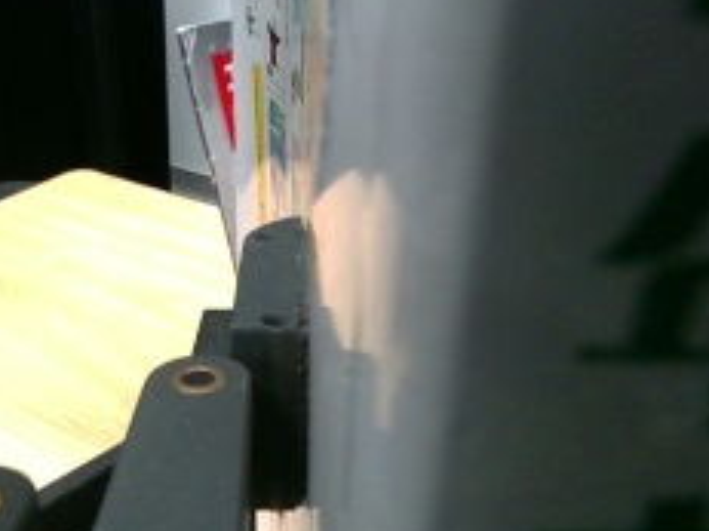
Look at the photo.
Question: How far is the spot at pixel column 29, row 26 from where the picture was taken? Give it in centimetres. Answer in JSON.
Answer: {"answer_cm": 165.2}

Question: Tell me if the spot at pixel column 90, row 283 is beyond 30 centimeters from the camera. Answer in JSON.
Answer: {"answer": true}

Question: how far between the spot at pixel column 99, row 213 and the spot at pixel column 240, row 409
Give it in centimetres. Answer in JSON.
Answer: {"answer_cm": 70.4}

